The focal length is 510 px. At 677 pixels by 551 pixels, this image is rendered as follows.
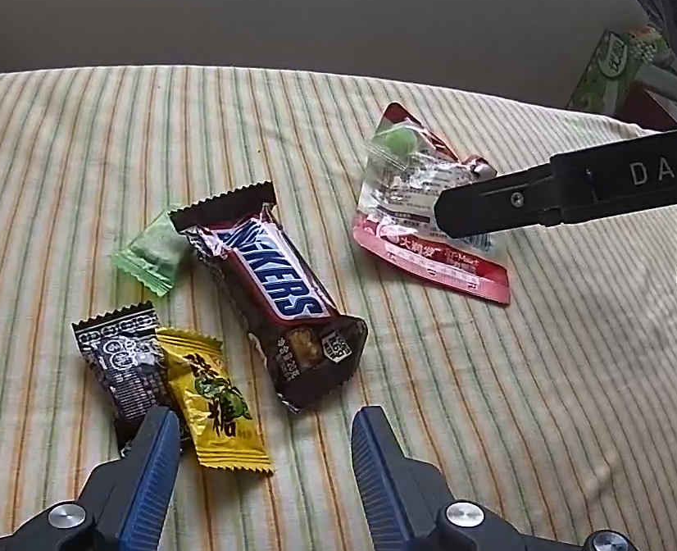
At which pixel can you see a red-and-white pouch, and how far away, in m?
[411, 217], 0.221 m

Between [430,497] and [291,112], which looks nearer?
[430,497]

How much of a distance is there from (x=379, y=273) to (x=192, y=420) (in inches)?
3.97

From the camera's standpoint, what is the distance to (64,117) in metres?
0.215

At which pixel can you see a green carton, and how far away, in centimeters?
(615,68), 80.8 centimeters

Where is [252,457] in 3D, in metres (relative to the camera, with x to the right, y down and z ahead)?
(-0.023, 0.051, 0.135)

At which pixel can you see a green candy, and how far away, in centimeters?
[152,258], 16.9 centimeters

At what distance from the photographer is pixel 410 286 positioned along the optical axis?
0.662ft

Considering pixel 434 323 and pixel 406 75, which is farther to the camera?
pixel 406 75

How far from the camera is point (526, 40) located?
796 mm

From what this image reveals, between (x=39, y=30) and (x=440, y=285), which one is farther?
(x=39, y=30)

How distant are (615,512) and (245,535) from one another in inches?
5.45

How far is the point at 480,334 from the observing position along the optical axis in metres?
0.196

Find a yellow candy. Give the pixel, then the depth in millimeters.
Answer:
[213,398], 135 millimeters

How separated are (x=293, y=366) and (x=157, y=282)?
0.183 feet

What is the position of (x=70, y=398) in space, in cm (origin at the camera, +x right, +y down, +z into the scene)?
(-8.0, 3.7, 13.4)

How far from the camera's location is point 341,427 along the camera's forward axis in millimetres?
153

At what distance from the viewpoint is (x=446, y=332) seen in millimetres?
191

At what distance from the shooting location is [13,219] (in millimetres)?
169

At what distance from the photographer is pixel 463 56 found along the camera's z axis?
2.607 feet

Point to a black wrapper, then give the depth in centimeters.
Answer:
[123,363], 13.8 centimeters

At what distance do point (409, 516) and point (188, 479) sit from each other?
0.075 metres
